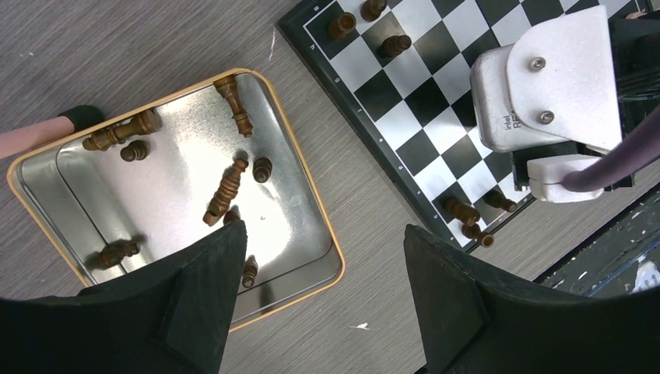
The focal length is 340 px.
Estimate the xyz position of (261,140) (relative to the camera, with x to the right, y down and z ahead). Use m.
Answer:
(-0.058, -0.041, 0.289)

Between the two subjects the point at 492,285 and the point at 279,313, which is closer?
the point at 492,285

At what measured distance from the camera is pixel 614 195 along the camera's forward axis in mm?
379

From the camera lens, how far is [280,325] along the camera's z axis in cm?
34.6

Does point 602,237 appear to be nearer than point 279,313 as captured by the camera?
No

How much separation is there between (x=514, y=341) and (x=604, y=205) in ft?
1.391

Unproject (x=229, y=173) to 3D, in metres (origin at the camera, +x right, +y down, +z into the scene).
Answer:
(-0.084, -0.012, 0.279)

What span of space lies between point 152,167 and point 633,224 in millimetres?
525

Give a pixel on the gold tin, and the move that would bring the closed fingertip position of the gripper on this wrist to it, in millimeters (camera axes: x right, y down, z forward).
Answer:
(46, 204), offset (-205, -6, 95)

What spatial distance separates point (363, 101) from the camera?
282mm

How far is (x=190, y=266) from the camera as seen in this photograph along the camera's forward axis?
0.092 m

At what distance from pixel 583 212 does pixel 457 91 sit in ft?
0.734

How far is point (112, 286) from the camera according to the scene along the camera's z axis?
0.251 feet

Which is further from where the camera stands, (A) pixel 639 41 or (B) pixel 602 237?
(B) pixel 602 237

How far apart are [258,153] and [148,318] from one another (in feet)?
0.755

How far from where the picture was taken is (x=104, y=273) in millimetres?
272

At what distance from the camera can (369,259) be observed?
34.4 cm

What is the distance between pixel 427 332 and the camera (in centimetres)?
11.5
